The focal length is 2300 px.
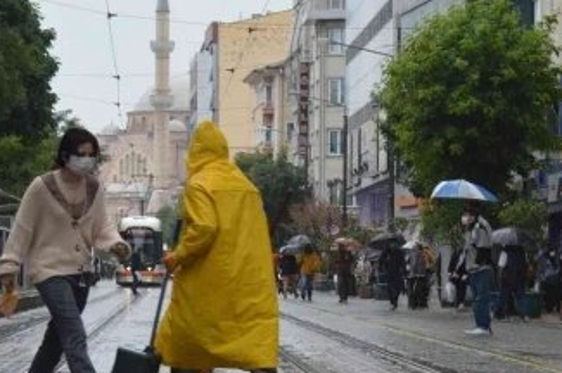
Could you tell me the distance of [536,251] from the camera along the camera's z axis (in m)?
47.1

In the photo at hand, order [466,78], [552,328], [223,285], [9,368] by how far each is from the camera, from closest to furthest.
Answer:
[223,285] → [9,368] → [552,328] → [466,78]

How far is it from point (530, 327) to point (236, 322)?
82.1 feet

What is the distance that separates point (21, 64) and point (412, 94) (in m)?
15.8

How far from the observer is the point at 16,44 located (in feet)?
219

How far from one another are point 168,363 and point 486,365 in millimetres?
9050

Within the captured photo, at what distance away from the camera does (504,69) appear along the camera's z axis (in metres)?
54.2

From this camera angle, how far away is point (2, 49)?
215ft

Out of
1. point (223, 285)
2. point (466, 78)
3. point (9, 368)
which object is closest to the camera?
point (223, 285)

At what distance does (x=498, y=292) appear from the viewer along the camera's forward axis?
147 feet

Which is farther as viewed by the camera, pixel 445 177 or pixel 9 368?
pixel 445 177

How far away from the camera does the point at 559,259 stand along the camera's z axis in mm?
47879

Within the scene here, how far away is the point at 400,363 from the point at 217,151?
9.10 metres

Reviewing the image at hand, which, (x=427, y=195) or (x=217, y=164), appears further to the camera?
(x=427, y=195)

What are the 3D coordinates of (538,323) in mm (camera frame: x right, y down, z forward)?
(4494, 2399, 40241)

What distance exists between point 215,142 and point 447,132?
1636 inches

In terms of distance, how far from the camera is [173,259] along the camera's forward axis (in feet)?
42.4

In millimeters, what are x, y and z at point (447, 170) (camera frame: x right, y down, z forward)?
(4018, -397, 55820)

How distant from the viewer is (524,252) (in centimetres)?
4535

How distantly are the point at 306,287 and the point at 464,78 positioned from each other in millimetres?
14449

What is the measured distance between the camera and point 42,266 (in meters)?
13.3

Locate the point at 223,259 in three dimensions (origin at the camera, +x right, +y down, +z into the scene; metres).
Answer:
(-0.33, 0.42, 13.13)

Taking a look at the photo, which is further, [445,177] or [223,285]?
[445,177]
